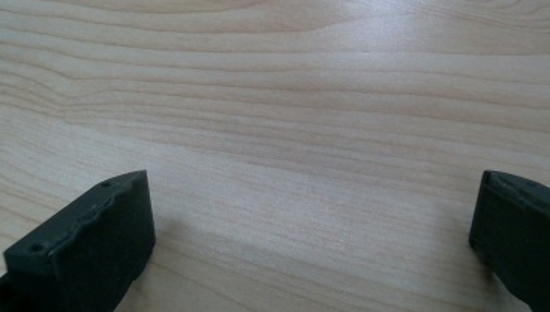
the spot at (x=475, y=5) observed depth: 14 centimeters.
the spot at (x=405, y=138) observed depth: 11 centimeters.
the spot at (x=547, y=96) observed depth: 12 centimeters.
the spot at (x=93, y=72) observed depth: 13 centimeters.
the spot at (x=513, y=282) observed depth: 7 centimeters.
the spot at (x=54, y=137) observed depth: 11 centimeters.
